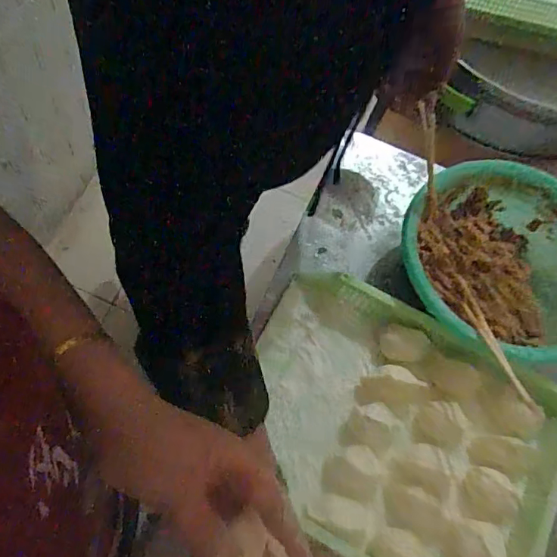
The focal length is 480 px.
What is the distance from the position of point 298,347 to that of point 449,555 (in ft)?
0.847

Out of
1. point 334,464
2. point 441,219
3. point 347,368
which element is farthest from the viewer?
point 441,219

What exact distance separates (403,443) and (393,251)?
0.819ft

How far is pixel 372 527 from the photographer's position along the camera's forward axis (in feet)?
1.563

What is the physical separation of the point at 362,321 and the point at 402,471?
0.556 feet

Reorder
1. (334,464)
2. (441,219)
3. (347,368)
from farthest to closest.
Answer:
(441,219) > (347,368) > (334,464)

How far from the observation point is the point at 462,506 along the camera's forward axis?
53.2 cm

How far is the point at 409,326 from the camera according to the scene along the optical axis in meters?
0.580

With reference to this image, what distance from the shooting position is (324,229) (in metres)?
0.658

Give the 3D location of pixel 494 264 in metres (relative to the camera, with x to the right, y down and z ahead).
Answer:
(0.259, -0.014, 0.638)

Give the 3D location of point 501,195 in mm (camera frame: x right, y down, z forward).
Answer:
(278, -102, 672)

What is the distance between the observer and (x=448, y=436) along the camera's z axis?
545mm

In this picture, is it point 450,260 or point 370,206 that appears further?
point 370,206

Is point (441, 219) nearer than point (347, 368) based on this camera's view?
No

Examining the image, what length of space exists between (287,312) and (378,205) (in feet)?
0.696

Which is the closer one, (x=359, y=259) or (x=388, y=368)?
(x=388, y=368)

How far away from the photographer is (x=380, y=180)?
71.0 centimetres

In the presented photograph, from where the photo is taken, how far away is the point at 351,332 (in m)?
0.587

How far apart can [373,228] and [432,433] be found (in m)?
0.272

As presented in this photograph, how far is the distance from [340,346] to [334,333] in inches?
0.70

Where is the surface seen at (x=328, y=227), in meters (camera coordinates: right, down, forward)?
(0.063, -0.065, 0.663)

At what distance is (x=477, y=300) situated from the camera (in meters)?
0.612

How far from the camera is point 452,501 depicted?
50.5 centimetres
